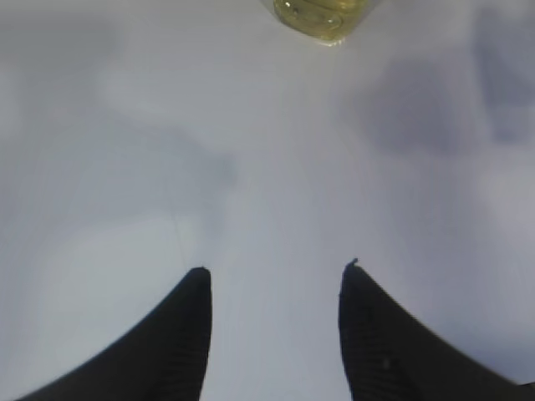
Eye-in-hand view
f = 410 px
Question: Determine whether the bottle is positioned to the right of the gripper in the frame. Write 1 for yes and 0 for no.
Answer: 1

Question: Along the approach direction, how far must the gripper still advance to reach the bottle?
Answer: about 20.3 centimeters

Question: As the gripper's camera sees it, which way, up or down, to aim at the bottle?
Answer: up

